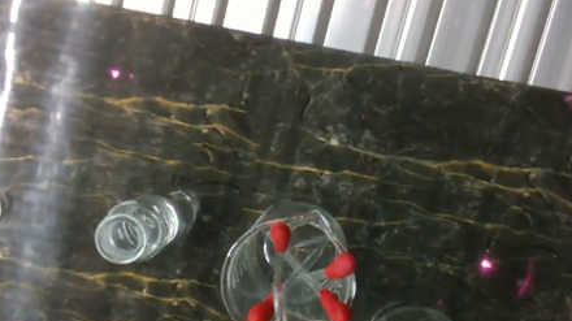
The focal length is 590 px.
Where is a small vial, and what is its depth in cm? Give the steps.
Location: (144, 222)
Opposite edges: (139, 197), (155, 253)
Size in the image = √((155 − 139)² + (253 − 197)²) = 58 px
Real size ≈ 4.5 cm
Distance = focal length × real size / size in the image = 590 × 4.5 / 58 = 45.8 cm
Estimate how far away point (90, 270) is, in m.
0.490
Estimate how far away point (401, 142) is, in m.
0.459
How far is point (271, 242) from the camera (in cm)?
46.3
